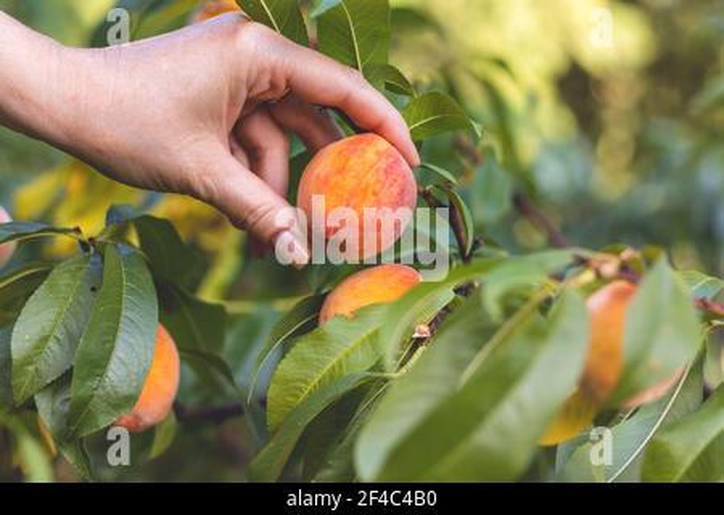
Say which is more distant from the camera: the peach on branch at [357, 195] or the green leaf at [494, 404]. the peach on branch
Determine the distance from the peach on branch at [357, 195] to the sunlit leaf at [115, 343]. 0.141 m
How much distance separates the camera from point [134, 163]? 0.851 m
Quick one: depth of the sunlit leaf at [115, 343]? 0.812 m
